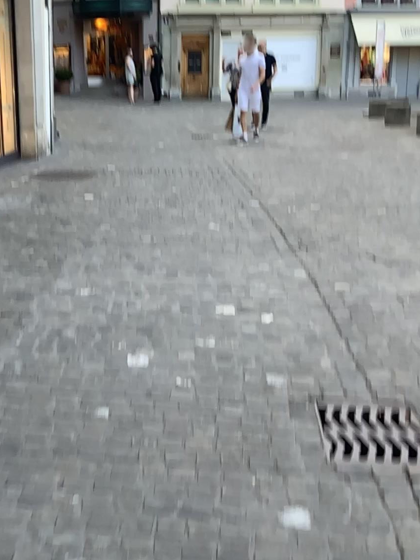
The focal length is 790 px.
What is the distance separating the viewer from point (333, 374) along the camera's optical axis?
11.8 feet

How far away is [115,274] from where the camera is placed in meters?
4.88

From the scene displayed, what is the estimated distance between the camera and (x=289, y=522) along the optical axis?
7.86 feet

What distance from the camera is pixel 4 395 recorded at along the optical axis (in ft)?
10.3

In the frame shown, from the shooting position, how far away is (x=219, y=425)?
119 inches

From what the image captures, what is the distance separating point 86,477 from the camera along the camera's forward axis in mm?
2572

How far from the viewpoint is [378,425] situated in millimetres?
3085

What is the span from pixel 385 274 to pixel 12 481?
3.17 meters

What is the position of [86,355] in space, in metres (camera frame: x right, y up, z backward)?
(-0.57, -0.35, -3.63)

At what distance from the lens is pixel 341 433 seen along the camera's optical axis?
3.01 m

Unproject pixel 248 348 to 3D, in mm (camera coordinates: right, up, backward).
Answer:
(185, -326, -3844)

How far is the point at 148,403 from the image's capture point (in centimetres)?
318

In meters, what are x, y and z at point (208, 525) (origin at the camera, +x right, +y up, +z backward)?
(-0.01, -0.71, -2.34)
